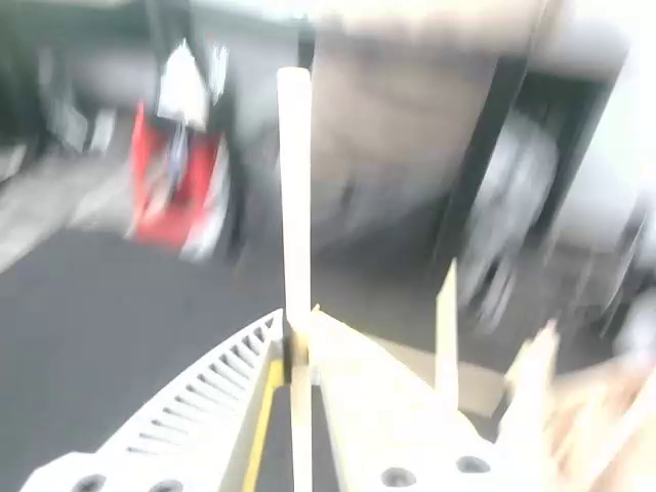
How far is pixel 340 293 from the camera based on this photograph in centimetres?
50.6

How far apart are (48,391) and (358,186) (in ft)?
1.61

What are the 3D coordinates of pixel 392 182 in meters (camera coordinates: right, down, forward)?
(0.114, -0.086, 0.705)

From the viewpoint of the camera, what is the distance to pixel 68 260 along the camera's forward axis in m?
0.53

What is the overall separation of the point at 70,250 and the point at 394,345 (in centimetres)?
38.0

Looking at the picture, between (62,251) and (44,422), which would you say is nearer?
(44,422)

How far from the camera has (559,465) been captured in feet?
1.18

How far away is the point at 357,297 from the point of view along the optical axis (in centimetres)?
50.2

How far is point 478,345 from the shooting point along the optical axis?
0.46m

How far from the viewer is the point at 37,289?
489 mm

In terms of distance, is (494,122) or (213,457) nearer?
(213,457)

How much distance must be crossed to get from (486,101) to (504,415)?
1.203ft

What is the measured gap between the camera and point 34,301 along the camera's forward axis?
0.48 metres

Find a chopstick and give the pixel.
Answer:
(294, 196)

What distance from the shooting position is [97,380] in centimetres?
40.9

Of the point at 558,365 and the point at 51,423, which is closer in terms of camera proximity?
the point at 51,423

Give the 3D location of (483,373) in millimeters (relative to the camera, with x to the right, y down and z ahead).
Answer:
(155, 125, 435)

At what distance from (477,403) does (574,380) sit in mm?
118
